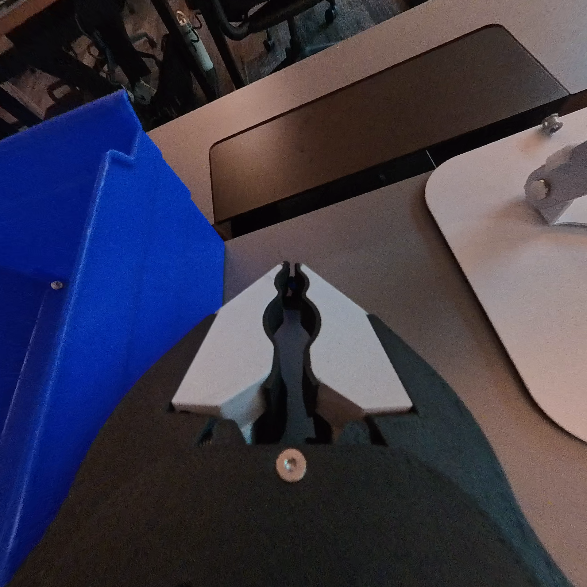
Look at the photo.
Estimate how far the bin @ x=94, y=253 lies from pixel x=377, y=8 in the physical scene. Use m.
About 2.09 m.
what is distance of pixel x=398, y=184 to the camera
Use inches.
7 in, roughly.
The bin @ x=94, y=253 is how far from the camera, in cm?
Looks like 8 cm.
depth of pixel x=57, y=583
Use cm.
Depth: 4 cm.
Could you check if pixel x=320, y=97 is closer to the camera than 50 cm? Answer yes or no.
yes
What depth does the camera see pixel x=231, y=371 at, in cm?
Looks like 7 cm.
